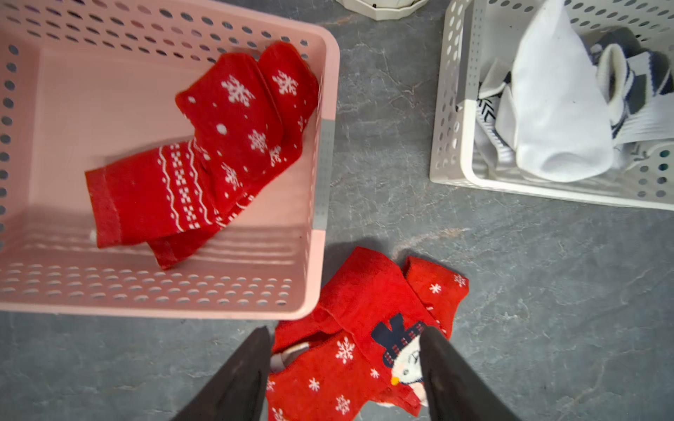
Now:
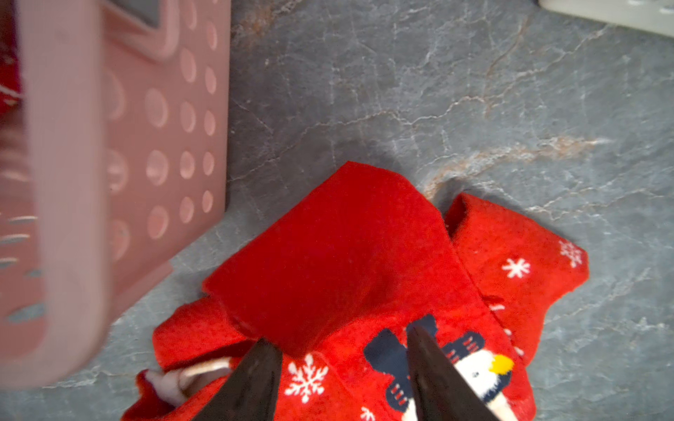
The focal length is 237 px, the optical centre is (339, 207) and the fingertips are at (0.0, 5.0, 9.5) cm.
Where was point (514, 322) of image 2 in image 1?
[439, 316]
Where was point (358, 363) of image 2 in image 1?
[369, 341]
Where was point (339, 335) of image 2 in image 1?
[359, 325]
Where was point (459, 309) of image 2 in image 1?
[412, 310]
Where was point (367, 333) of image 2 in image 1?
[372, 324]
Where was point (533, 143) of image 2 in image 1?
[437, 231]
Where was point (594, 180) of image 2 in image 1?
[467, 246]
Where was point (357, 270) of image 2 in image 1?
[365, 293]
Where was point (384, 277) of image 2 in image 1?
[377, 296]
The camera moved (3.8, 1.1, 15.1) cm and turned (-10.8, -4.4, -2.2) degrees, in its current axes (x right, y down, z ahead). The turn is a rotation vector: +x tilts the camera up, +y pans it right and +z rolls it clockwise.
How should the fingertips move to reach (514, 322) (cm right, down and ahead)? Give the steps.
Match in image 1: (439, 316)
Lens distortion: small
Without the rotation = (439, 316) rotated by (10.8, 4.4, 2.2) degrees = (450, 272)
Shift in x = 450 - 514 = -64 px
Pixels from centre = 450 - 339 = 111 px
Depth = (focal length * move right - pixels from centre * move ahead) / shift = (237 * 3.8 - 111 * 15.1) / (-64) = (900.6 - 1676.1) / (-64) = -775.5 / (-64) = 12.1 cm
Right of the camera ≈ 8.9 cm
Down from the camera ≈ 5.6 cm
From the fingertips = (right, down, depth) - fingertips = (8.9, 5.6, 12.1) - (0.0, 5.0, 9.5) = (8.9, 0.6, 2.6) cm
Would closing now pinch that exact spot? no
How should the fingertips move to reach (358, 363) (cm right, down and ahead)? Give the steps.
Match in image 1: (369, 341)
Lens distortion: small, but non-square pixels can throw off triangulation
Depth ≈ 11.8 cm
Right of the camera ≈ 0.9 cm
Down from the camera ≈ 7.3 cm
From the fingertips = (right, down, depth) - fingertips = (0.9, 7.3, 11.8) - (0.0, 5.0, 9.5) = (0.9, 2.3, 2.3) cm
Would closing now pinch that exact spot? no
